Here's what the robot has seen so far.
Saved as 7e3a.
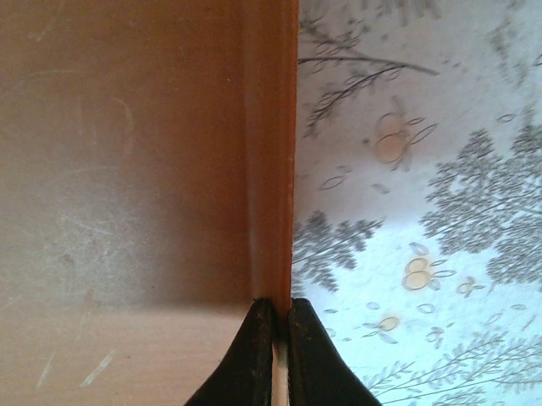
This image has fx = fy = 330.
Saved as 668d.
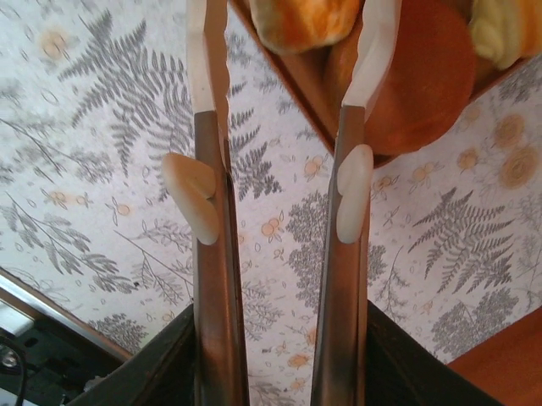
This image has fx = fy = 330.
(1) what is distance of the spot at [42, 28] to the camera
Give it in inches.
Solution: 7.1 inches
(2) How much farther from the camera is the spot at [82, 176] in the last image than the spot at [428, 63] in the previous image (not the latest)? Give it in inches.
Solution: 4.8 inches
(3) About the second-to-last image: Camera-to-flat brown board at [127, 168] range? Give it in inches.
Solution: 3.8 inches
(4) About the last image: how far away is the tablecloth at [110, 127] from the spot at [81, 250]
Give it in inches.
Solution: 3.8 inches
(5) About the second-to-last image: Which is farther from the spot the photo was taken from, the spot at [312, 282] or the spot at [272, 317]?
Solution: the spot at [312, 282]
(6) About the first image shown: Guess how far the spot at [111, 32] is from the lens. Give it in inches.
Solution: 3.2 inches
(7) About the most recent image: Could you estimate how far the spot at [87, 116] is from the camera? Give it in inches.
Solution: 8.0 inches
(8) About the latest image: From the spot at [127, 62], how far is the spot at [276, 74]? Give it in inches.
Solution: 3.5 inches
